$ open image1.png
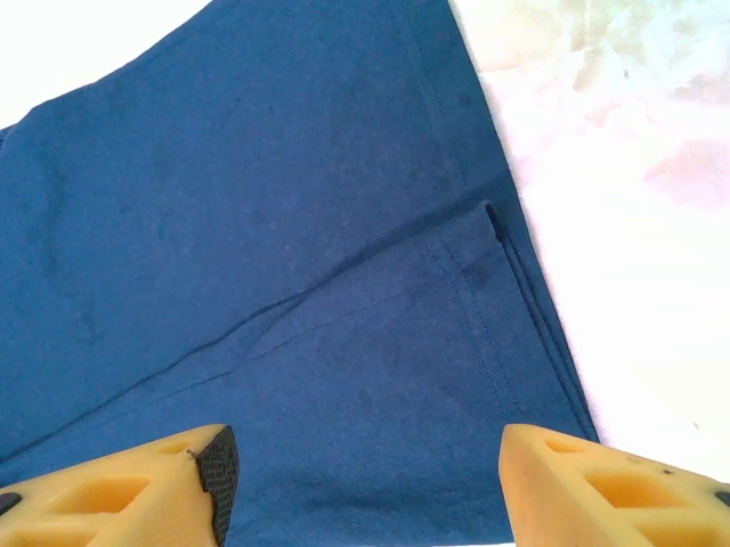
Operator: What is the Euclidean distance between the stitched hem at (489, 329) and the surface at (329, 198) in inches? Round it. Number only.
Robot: 4
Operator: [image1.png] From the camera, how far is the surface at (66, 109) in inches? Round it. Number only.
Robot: 12
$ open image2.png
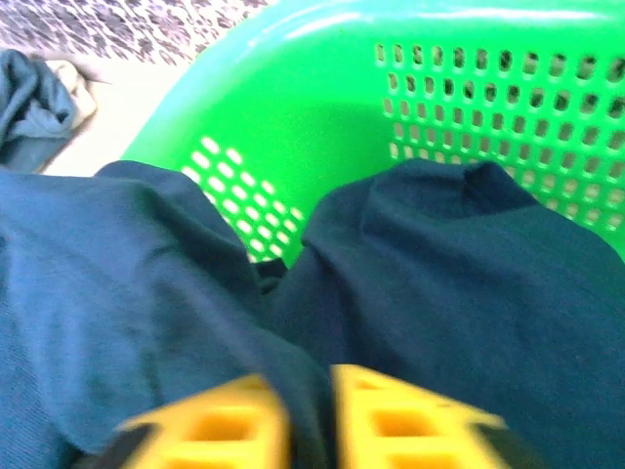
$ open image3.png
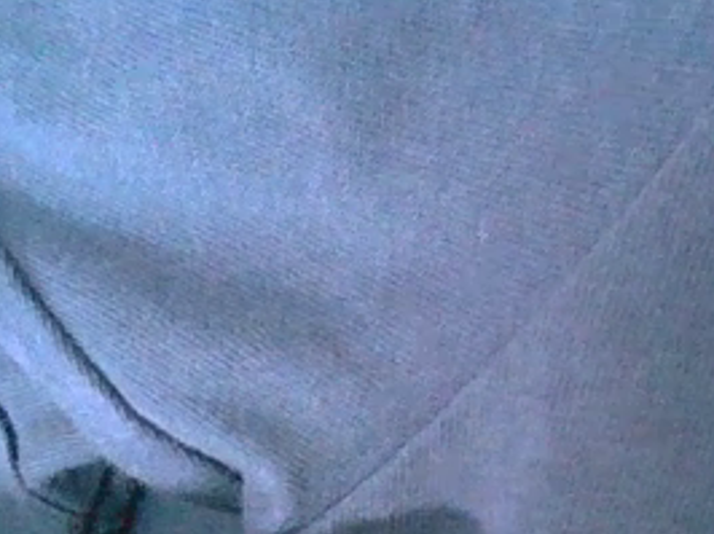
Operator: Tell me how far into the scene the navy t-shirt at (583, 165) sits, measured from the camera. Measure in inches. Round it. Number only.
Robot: 4
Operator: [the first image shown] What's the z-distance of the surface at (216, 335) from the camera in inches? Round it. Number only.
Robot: 10
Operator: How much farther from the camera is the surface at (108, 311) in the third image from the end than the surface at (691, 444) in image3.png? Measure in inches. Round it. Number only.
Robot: 7
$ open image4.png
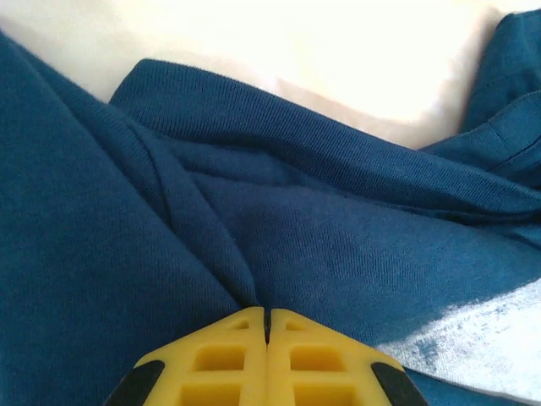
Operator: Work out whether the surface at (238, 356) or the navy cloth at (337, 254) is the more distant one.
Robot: navy cloth at (337, 254)
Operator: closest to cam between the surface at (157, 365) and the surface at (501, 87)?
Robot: surface at (157, 365)
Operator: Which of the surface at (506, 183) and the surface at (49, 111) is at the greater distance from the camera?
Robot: surface at (506, 183)
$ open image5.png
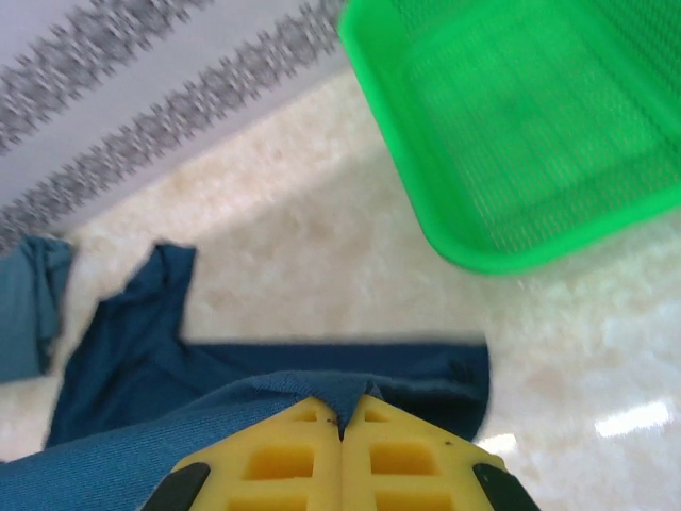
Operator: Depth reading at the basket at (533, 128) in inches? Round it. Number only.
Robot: 17
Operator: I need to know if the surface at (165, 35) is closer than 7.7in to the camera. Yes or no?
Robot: No
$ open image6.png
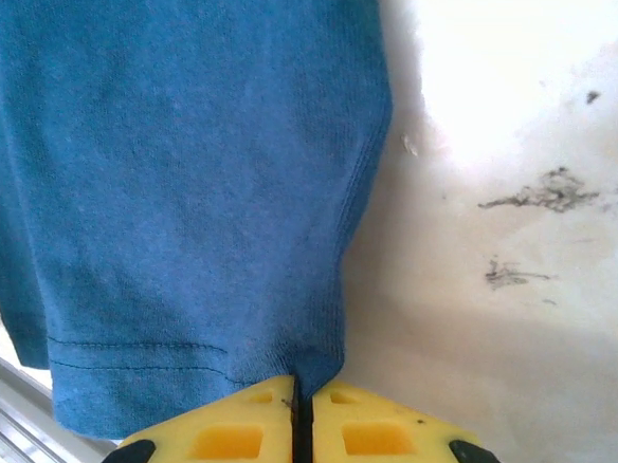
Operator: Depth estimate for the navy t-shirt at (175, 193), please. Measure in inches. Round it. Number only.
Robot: 4
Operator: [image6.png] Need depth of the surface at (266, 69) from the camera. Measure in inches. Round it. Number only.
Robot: 3
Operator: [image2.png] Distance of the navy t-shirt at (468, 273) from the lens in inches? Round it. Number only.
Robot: 6
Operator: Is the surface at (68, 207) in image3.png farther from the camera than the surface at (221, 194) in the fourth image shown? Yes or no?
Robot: Yes
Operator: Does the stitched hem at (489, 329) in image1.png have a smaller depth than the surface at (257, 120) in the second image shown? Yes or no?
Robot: No
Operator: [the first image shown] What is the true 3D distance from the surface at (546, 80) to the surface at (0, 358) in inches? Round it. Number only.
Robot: 15
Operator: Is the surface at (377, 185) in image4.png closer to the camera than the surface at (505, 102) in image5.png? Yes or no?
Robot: Yes
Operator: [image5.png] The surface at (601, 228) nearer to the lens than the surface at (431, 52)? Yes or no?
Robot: Yes
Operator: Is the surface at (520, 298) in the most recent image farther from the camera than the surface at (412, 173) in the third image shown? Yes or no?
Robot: No
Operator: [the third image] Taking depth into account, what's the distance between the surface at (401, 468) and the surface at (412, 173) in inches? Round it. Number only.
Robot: 1
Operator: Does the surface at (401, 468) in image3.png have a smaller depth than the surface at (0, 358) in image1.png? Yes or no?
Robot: Yes
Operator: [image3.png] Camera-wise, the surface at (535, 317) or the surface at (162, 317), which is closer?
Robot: surface at (535, 317)
